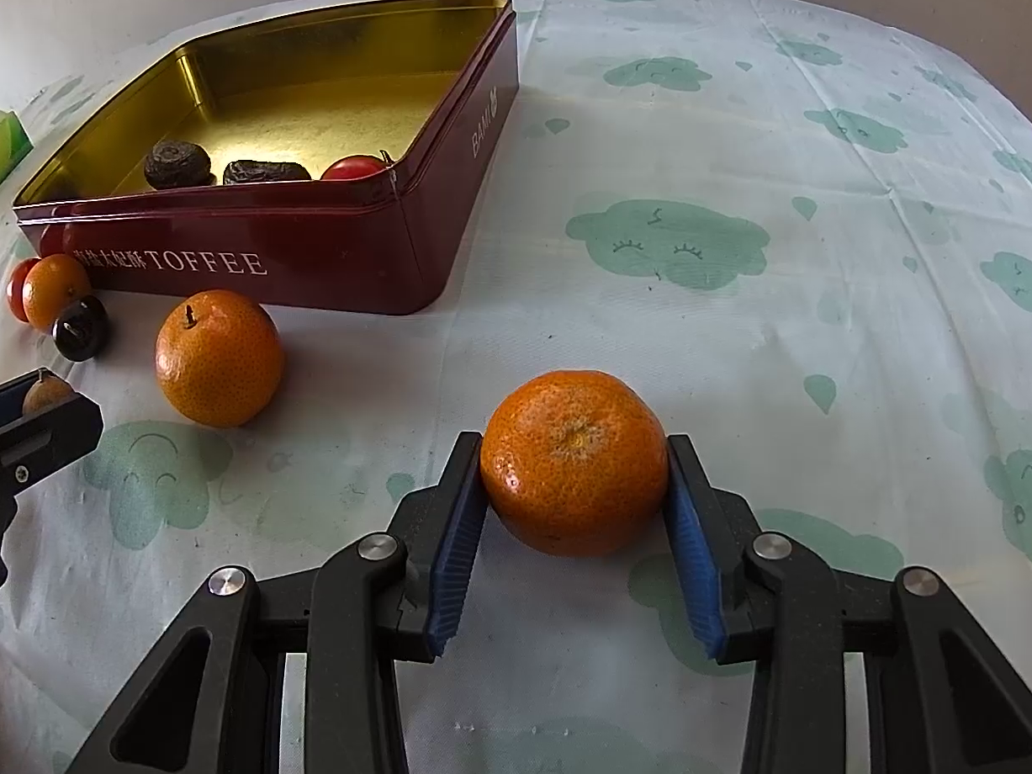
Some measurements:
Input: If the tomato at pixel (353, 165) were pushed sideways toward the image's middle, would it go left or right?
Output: right
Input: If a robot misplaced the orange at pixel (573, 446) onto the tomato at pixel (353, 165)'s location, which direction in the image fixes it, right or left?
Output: right
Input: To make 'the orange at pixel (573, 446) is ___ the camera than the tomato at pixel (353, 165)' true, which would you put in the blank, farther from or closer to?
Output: closer to
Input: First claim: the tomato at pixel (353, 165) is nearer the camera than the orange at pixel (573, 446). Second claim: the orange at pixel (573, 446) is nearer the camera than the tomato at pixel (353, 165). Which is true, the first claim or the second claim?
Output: the second claim
